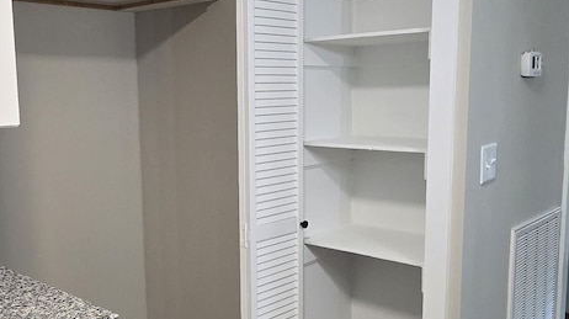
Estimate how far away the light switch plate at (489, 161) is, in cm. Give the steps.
Edge pixels: (487, 144), (486, 184)
Real span ~ 14.8 cm
Span in pixels = sqrt((487 - 486)**2 + (184 - 144)**2) = 40 px
Focal length ~ 630 px
Distance from the camera = focal length * real span / span in pixels = 630 * 14.8 / 40 = 233.1 cm
